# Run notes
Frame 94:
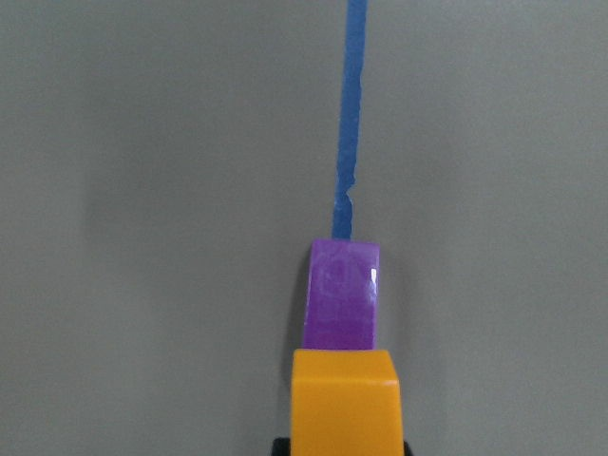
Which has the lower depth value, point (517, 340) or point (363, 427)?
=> Pretty sure it's point (363, 427).
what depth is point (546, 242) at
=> Looks like 21.4 centimeters.
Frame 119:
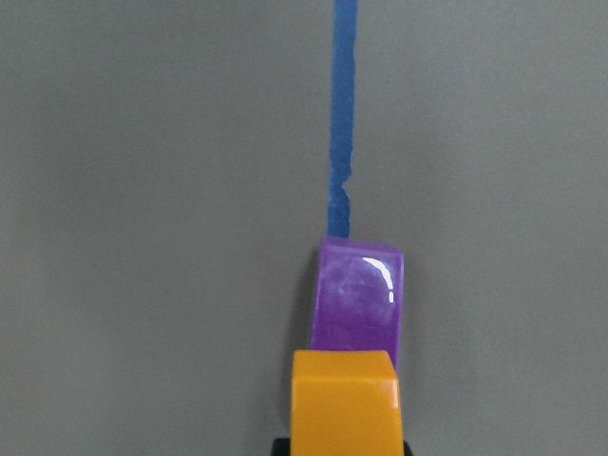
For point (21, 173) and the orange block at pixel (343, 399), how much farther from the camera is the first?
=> Roughly 6.4 centimeters.
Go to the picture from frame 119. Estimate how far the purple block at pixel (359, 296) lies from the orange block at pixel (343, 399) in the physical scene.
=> ~4.6 centimeters
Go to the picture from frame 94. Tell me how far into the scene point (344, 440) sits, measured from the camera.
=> 12.8 centimeters.
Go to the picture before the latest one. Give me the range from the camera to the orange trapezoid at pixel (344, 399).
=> That's 13.1 centimeters.
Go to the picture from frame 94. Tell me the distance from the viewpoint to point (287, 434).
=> Point (287, 434) sits about 22.7 centimeters away.
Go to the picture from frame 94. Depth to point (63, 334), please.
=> Roughly 23.5 centimeters from the viewpoint.
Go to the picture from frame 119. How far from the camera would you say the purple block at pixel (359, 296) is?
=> 16.7 centimeters.
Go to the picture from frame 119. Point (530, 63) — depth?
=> Approximately 18.4 centimeters.
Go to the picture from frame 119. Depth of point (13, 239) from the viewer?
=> That's 19.4 centimeters.
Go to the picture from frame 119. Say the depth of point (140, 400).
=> Roughly 19.5 centimeters from the viewpoint.
